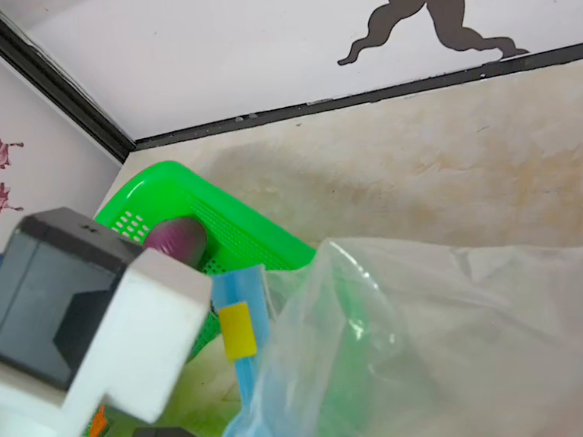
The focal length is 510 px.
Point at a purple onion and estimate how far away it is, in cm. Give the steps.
Pixel: (176, 237)
Edge pixels: (154, 226), (205, 247)
Apparent size = sqrt((205 - 154)^2 + (247 - 226)^2) = 55 px
Real size ≈ 5.6 cm
Depth = focal length * real size / apparent size = 510 * 5.6 / 55 = 51.9 cm
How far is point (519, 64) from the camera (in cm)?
48.6
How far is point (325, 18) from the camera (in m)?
0.55
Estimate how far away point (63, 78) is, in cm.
80.0
